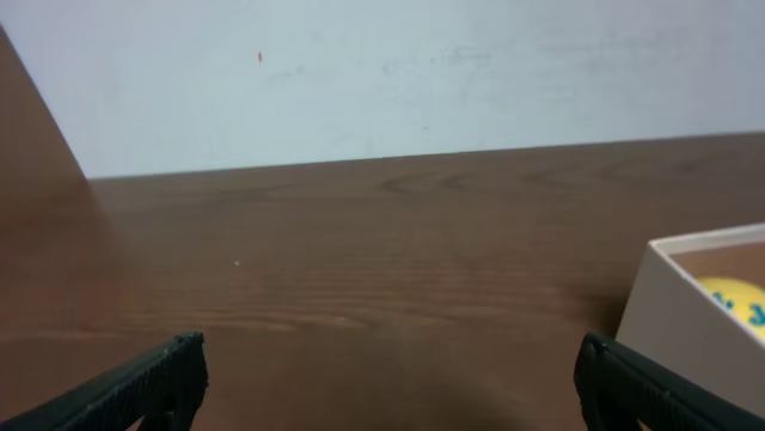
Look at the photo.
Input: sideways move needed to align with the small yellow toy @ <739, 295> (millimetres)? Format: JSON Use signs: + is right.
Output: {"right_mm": 187}
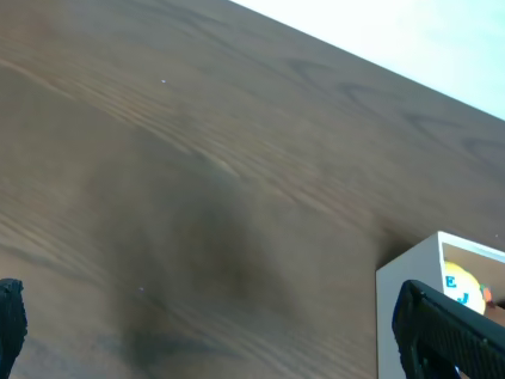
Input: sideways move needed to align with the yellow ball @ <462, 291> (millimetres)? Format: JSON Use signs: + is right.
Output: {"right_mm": 220}
